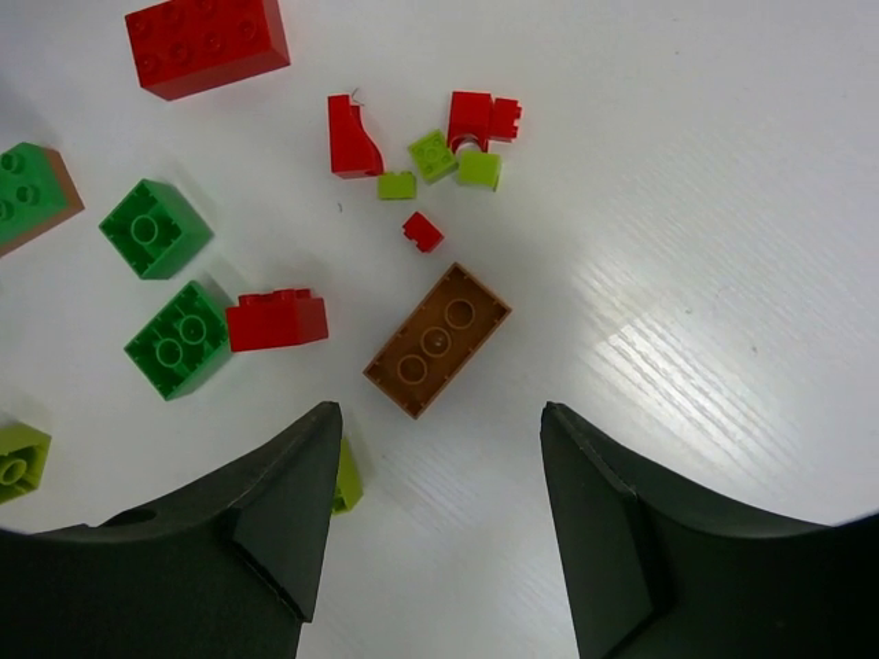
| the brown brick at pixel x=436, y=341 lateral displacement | Left 0.002 m |
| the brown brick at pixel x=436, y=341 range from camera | 0.236 m |
